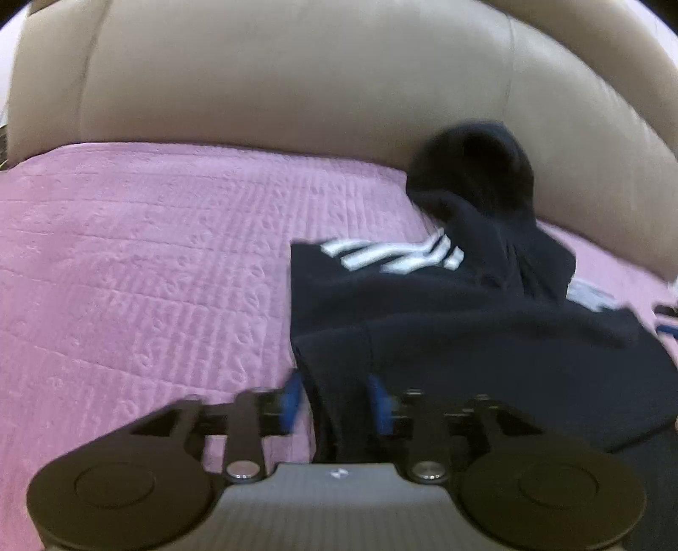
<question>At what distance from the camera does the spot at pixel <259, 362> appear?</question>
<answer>20.5 cm</answer>
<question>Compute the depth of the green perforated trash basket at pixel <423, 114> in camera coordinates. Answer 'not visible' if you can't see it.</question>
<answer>not visible</answer>
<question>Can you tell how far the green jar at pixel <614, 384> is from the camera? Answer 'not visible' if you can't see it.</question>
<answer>not visible</answer>
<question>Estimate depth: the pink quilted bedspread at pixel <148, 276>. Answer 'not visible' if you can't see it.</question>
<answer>22.9 cm</answer>
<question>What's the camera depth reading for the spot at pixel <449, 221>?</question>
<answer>32.8 cm</answer>
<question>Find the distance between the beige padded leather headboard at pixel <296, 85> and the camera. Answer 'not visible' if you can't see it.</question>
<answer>35.1 cm</answer>
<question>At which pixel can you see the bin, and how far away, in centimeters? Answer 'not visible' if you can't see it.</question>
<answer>not visible</answer>
